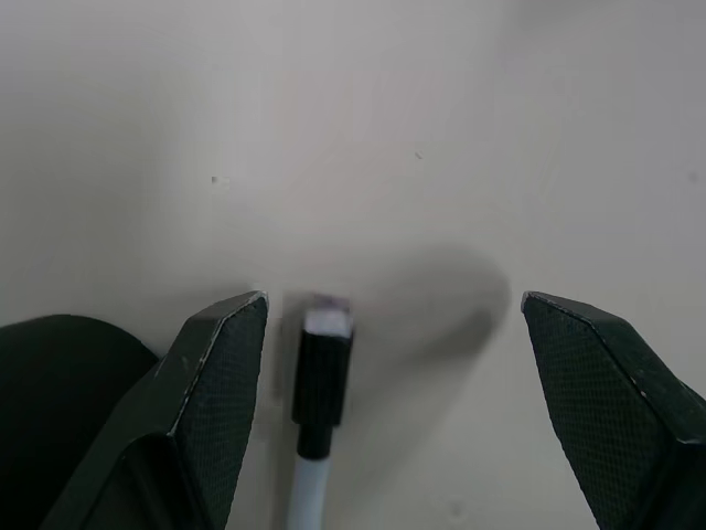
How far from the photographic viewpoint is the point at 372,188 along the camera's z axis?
102mm

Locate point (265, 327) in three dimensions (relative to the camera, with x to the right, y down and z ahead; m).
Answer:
(-0.021, 0.015, 0.107)

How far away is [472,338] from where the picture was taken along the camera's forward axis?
4.18 inches

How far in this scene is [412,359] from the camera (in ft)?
0.352

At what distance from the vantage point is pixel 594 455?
0.240ft

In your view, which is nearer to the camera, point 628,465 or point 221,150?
point 628,465

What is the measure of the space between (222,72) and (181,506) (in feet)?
0.288

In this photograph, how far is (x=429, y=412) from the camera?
10.9 centimetres

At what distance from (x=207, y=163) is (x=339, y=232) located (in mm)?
35

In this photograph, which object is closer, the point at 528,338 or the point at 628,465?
the point at 628,465

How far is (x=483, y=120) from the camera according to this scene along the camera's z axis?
98mm

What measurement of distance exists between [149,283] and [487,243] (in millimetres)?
83

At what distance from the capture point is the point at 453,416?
4.30 inches

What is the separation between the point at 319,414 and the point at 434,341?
3.3 centimetres

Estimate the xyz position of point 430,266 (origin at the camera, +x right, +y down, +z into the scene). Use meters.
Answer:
(0.019, 0.000, 0.104)

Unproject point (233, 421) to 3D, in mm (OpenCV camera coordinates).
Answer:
(-21, 28, 78)

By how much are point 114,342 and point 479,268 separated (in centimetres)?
9.1

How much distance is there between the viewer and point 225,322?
3.05 inches

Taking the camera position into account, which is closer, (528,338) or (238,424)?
(238,424)

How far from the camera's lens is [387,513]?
114mm

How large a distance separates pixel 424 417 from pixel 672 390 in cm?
5.8
